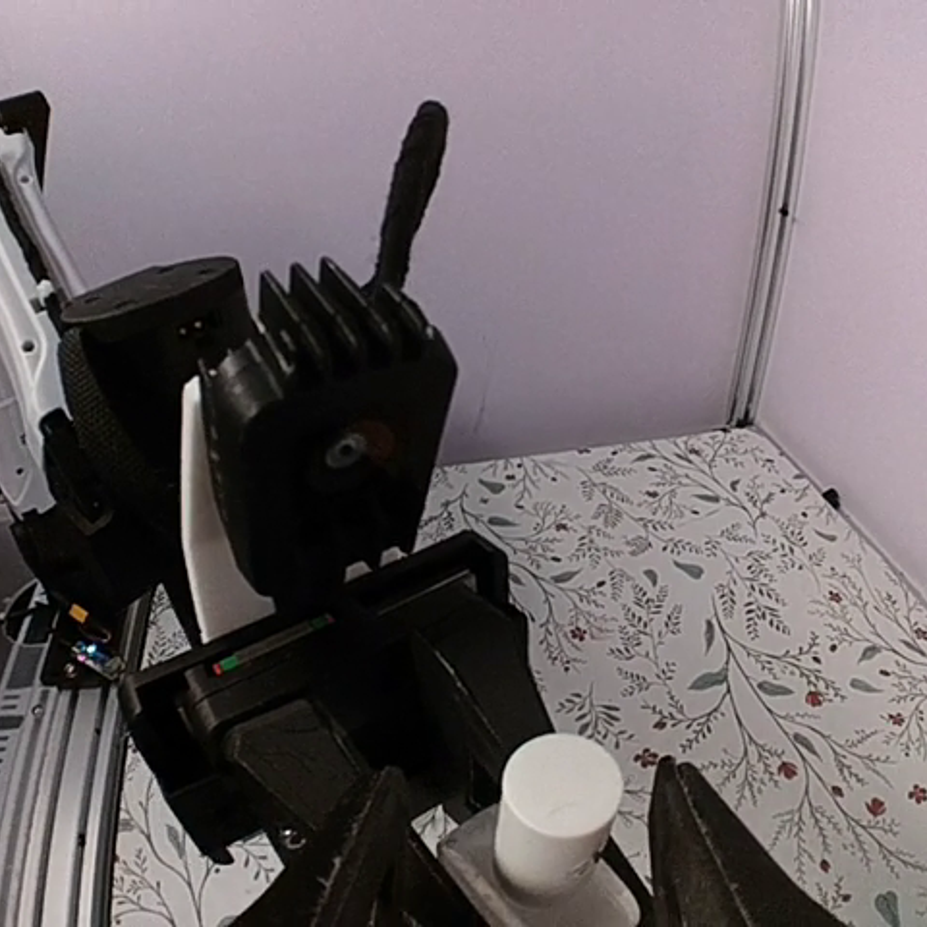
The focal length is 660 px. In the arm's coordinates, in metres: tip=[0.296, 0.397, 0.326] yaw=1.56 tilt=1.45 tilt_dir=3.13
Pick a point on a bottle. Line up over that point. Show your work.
Bottle: pixel (524, 860)
Going straight down, the gripper lands at: (525, 796)
Gap right in the image ≈ 0.000 m
Gap up in the image ≈ -0.014 m
Image right, in the arm's axes = (cos(yaw), sin(yaw)) = (cos(1.56), sin(1.56)) = (0.011, 1.000)
Image up, in the arm's axes = (-sin(yaw), cos(yaw)) = (-1.000, 0.011)
Move = gap right * image right + gap up * image up = 0.000 * (0.011, 1.000) + (-0.014) * (-1.000, 0.011) = (0.014, 0.000) m
New position = tip + move = (0.296, 0.397) + (0.014, 0.000) = (0.310, 0.397) m
Length of the move = sqrt(0.014^2 + 0.000^2) = 0.014 m
Lined up already (within 0.02 m)? 0.014 < 0.02, so yes
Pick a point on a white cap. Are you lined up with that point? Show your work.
White cap: pixel (562, 783)
Going straight down, the gripper lands at: (525, 796)
Gap right in the image ≈ 0.004 m
Gap up in the image ≈ -0.009 m
Image right, in the arm's axes = (cos(yaw), sin(yaw)) = (cos(1.56), sin(1.56)) = (0.011, 1.000)
Image up, in the arm's axes = (-sin(yaw), cos(yaw)) = (-1.000, 0.011)
Move = gap right * image right + gap up * image up = 0.004 * (0.011, 1.000) + (-0.009) * (-1.000, 0.011) = (0.009, 0.004) m
New position = tip + move = (0.296, 0.397) + (0.009, 0.004) = (0.305, 0.401) m
Length of the move = sqrt(0.009^2 + 0.004^2) = 0.010 m
Lined up (within 0.02 m)? 0.010 < 0.02, so yes
